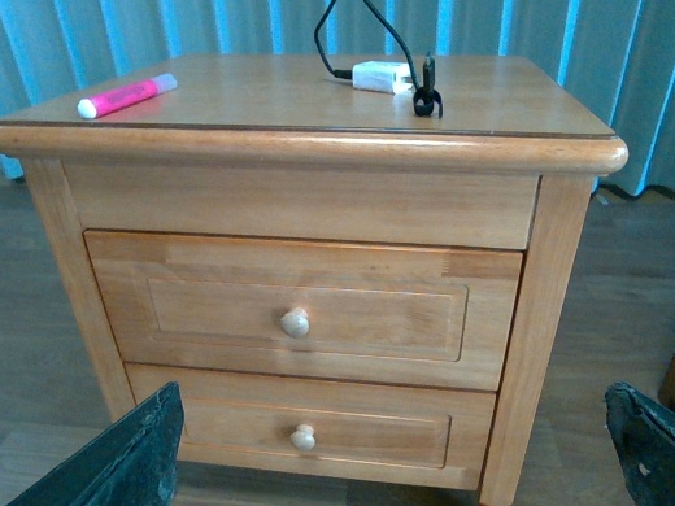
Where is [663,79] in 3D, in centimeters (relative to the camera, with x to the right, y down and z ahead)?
(85.3, -45.3, 135.4)

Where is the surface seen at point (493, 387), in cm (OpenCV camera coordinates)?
(14.4, 12.4, 46.8)

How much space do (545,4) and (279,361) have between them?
4.020 ft

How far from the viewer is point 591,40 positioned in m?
1.34

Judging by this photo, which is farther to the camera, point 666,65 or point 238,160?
point 666,65

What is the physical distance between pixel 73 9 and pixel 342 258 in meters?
1.42

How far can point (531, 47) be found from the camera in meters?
1.35

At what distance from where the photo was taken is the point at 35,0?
56.87 inches

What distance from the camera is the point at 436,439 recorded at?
20.34 inches

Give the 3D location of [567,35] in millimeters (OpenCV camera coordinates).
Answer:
(589, -555, 1335)

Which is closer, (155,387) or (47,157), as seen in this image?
(47,157)

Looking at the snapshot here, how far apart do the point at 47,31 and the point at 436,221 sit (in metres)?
1.52

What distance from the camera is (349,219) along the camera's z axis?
408mm

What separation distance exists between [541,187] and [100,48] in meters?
1.48

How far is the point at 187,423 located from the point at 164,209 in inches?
10.21

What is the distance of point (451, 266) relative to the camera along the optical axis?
41.5cm

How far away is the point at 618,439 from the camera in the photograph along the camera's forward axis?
9.3 cm

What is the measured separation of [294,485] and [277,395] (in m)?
0.24

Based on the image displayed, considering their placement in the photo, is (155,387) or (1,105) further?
(1,105)

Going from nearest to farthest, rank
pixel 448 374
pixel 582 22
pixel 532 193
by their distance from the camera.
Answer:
pixel 532 193
pixel 448 374
pixel 582 22

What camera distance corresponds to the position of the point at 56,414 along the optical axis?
0.81m

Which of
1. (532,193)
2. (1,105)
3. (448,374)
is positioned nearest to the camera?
(532,193)

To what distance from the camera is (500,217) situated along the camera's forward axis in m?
0.39
